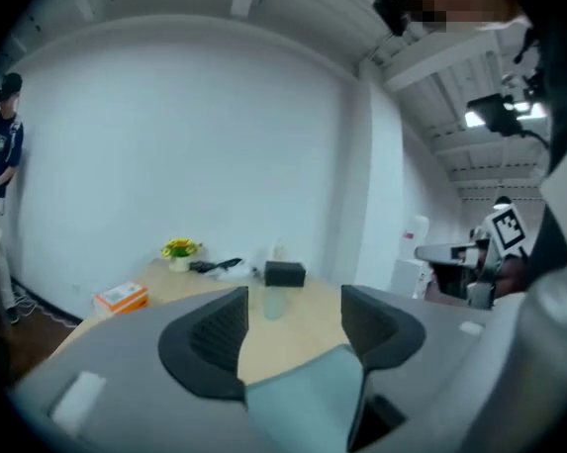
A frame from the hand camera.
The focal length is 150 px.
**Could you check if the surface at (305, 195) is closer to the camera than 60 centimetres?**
Nope

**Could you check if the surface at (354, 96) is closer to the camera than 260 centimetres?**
Yep

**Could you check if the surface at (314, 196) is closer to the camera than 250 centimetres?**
Yep

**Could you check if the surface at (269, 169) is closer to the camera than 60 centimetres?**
Nope

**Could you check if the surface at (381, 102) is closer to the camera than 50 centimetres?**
Nope

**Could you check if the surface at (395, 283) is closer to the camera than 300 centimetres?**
Yep

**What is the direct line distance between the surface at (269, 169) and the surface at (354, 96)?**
Around 130.2 centimetres

